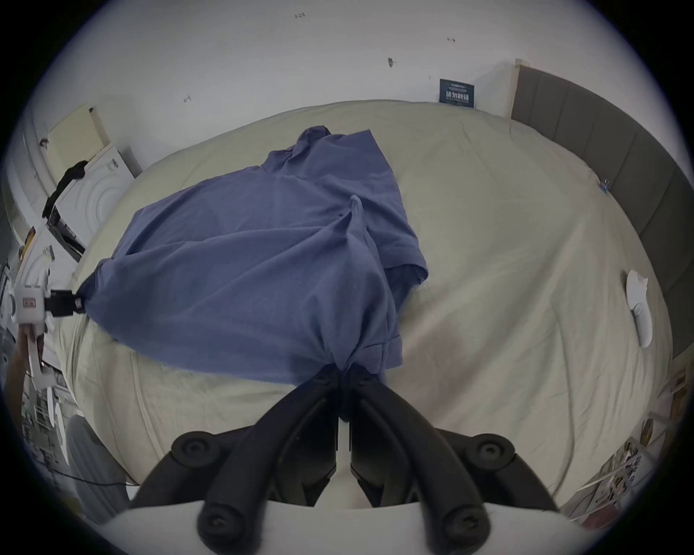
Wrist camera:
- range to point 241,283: 6.4 inches
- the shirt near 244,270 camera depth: 6.8 inches
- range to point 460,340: 5.4 inches
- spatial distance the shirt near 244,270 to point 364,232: 4.4 inches
